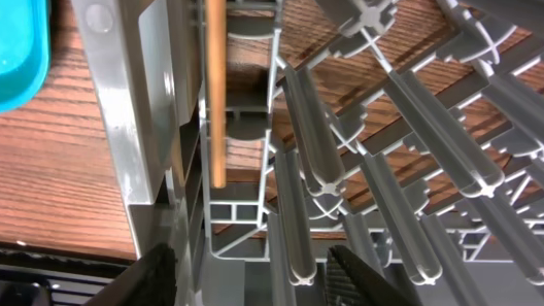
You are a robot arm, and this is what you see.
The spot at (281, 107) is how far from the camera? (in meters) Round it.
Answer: 0.19 meters
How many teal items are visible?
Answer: Just one
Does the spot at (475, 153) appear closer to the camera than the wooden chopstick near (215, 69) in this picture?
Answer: Yes
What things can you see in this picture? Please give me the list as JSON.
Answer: ["dish rack", "thin wooden stick", "teal rounded object", "wood-grain surface", "black gripper fingers"]
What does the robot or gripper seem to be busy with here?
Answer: It seems to be putting something into the dish rack or taking something out of it.
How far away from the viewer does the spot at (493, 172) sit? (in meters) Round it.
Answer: 0.11 meters
